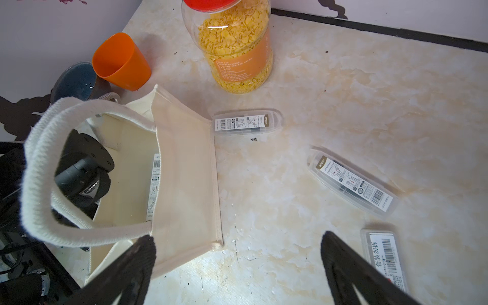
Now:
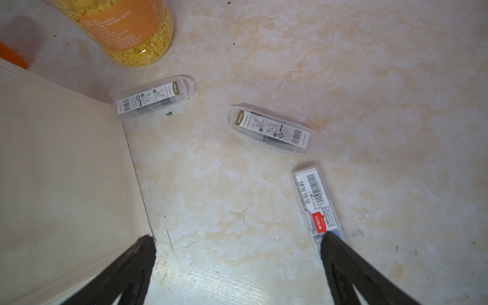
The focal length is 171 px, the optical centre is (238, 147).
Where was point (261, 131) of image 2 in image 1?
[340, 181]
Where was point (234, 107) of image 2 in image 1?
[317, 150]
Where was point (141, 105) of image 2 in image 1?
[234, 128]
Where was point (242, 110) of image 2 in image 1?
[324, 156]
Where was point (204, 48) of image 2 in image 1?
[296, 89]
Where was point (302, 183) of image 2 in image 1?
[375, 244]
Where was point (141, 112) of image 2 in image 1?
[232, 133]
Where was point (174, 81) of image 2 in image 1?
[266, 115]
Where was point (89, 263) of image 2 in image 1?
[189, 250]
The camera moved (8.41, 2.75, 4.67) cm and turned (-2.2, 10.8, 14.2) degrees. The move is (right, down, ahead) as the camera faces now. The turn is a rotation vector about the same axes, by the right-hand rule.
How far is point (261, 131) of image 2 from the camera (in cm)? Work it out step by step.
Match in image 1: (340, 181)
Lens distortion: small
Without the rotation = (340, 181) rotated by (2.2, -10.8, -14.2) degrees = (304, 152)
Shift in x = 304 - 261 = 43 px
Pixels from centre = 304 - 238 = 66 px
Depth = (focal length * move right - pixels from centre * move ahead) / shift = (171 * 8.41 - 66 * 4.67) / 43 = (1438.11 - 308.22) / 43 = 1129.89 / 43 = 26.3 cm
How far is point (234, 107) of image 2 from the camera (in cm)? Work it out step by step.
Match in image 1: (317, 150)
Lens distortion: small
Without the rotation = (317, 150) rotated by (2.2, -10.8, -14.2) degrees = (279, 129)
Shift in x = 279 - 234 = 45 px
Pixels from centre = 279 - 238 = 41 px
Depth = (focal length * move right - pixels from centre * move ahead) / shift = (171 * 8.41 - 41 * 4.67) / 45 = (1438.11 - 191.47) / 45 = 1246.64 / 45 = 27.7 cm
